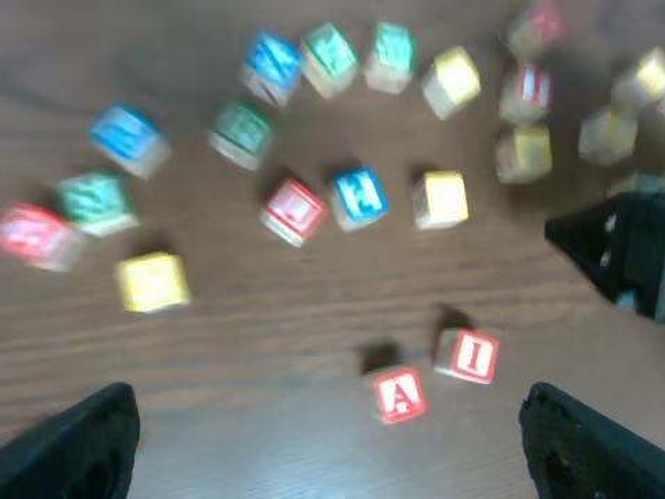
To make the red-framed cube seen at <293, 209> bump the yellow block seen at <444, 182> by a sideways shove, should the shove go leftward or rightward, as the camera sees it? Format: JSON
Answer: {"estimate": "rightward"}
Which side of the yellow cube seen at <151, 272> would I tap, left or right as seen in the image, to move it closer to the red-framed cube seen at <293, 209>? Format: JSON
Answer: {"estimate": "left"}
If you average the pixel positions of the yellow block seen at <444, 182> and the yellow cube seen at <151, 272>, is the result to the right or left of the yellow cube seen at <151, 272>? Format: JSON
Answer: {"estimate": "right"}
